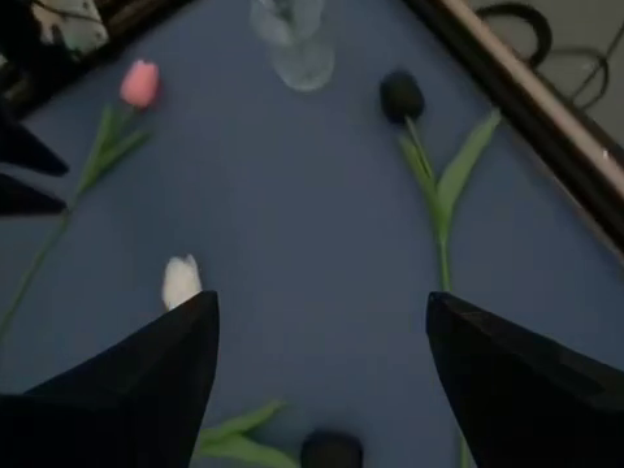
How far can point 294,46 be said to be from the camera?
382mm

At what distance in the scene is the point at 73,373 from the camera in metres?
0.06

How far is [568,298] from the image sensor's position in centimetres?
32.3

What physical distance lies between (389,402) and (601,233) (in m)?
0.20

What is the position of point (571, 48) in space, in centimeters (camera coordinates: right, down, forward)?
(75.5, -54.1, 127.3)

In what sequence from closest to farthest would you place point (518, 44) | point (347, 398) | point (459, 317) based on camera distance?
point (459, 317), point (347, 398), point (518, 44)

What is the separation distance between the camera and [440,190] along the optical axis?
35.3 cm

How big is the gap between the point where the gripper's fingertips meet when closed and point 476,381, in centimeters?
3.9

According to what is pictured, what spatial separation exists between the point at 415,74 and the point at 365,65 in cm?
4.8

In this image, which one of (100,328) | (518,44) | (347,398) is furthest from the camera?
(518,44)

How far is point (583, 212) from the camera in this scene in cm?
33.7

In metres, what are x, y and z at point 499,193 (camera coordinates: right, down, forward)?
(0.152, -0.033, 0.353)

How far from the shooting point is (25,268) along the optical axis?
0.43 meters

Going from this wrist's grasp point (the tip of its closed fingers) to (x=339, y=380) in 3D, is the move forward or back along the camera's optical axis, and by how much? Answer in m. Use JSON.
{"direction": "forward", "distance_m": 0.230}

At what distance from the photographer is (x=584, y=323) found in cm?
31.7

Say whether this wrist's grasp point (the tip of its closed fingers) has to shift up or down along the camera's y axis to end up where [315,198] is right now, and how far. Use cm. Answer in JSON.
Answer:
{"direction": "up", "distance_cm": 5.1}

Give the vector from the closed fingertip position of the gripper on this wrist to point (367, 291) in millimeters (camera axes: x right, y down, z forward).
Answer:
(41, 29, 244)

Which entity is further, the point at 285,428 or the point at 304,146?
the point at 304,146

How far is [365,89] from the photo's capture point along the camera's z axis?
40.4 cm

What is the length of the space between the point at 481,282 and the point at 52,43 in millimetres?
503

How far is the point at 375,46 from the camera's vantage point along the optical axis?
0.41m

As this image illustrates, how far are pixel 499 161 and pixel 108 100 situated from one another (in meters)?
0.41

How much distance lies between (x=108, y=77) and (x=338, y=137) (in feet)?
0.95

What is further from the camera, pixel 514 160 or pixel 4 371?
pixel 4 371

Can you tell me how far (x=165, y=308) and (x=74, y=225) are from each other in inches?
5.86

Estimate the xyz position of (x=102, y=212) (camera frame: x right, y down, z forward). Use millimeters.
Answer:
(-222, -23, 432)

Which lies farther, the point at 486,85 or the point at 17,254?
the point at 17,254
